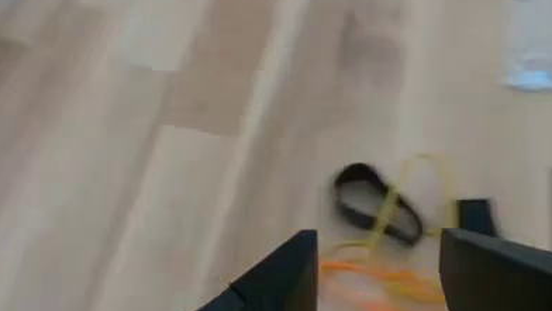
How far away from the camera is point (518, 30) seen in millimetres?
286

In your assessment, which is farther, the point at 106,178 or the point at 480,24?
the point at 480,24

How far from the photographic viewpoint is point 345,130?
0.853 ft

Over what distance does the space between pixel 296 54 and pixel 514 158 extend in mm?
144

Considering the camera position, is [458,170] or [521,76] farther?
[521,76]

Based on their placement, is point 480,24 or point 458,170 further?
point 480,24

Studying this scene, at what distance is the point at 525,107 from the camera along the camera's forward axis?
0.851 feet

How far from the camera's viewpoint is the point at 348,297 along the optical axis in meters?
0.218

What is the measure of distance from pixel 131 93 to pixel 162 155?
46 mm

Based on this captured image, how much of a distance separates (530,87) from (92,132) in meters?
0.260

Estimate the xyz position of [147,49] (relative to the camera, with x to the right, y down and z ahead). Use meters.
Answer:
(-0.077, -0.064, 0.293)

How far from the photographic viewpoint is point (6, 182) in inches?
10.15

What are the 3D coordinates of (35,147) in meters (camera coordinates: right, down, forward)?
(-0.129, -0.004, 0.266)

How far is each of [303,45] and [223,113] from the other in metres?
0.068

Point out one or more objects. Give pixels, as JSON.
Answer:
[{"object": "wider black band", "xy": [376, 199]}]

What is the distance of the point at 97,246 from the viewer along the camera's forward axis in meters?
0.238

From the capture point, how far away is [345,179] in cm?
24.1

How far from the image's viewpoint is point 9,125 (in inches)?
10.76
